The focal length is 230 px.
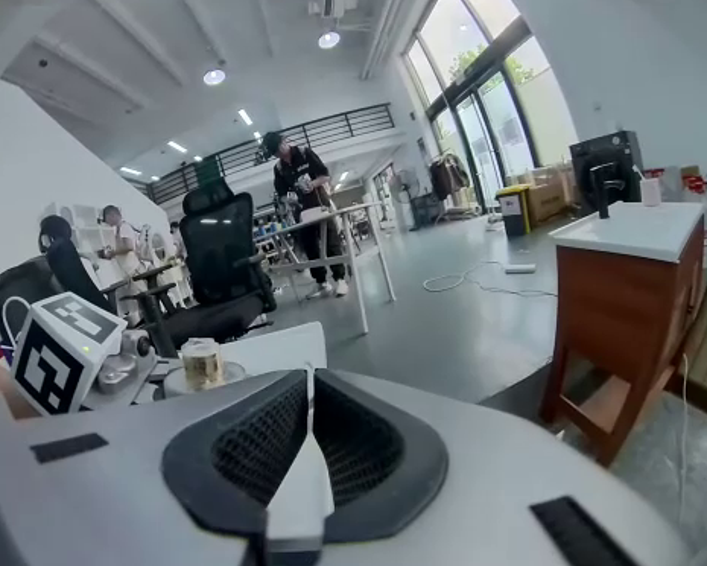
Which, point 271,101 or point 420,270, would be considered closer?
point 420,270

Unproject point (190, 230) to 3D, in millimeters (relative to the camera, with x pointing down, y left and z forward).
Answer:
(-306, 977, 1141)

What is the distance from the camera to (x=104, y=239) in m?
1.901

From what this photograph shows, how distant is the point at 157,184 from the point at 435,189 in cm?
804.9

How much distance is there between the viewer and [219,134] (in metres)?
5.343

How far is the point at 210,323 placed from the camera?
0.773 metres

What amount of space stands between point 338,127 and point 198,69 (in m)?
4.420

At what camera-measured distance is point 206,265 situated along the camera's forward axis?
115.8 centimetres

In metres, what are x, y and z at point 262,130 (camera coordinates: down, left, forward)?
(-4.638, 2.621, 5.645)

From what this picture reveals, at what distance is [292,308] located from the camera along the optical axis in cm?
222.9

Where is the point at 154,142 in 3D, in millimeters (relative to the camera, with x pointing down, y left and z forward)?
(-4387, 6111, 4667)

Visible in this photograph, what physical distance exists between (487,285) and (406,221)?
4833 mm

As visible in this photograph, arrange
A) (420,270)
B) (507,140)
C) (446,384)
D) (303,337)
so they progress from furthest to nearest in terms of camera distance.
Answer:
(507,140)
(420,270)
(446,384)
(303,337)

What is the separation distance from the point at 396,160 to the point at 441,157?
258.7 centimetres

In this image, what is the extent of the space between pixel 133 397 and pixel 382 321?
1.473 m

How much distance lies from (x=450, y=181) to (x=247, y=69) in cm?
624.3

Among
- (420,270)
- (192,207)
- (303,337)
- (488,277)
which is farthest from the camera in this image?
(420,270)

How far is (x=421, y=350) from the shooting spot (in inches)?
44.30

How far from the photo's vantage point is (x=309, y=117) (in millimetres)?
5595

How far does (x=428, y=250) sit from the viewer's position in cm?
316.1

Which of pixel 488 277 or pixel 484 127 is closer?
pixel 488 277

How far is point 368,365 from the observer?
1110mm

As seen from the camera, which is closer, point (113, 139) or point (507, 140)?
point (507, 140)
